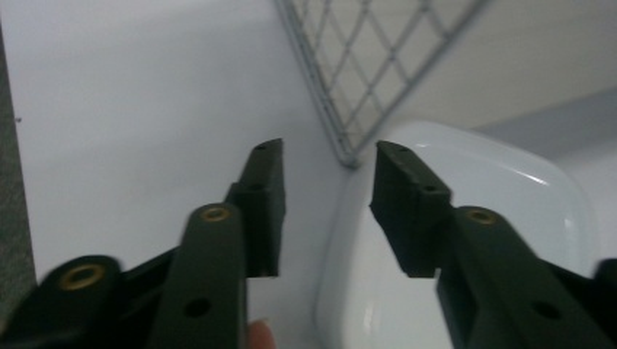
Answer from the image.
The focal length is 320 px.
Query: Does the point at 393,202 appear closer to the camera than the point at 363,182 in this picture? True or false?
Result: True.
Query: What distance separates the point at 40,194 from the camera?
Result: 165 mm.
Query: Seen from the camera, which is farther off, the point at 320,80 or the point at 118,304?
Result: The point at 320,80.
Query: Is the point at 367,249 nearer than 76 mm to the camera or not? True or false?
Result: False.
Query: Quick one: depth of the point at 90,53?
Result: 191 mm.
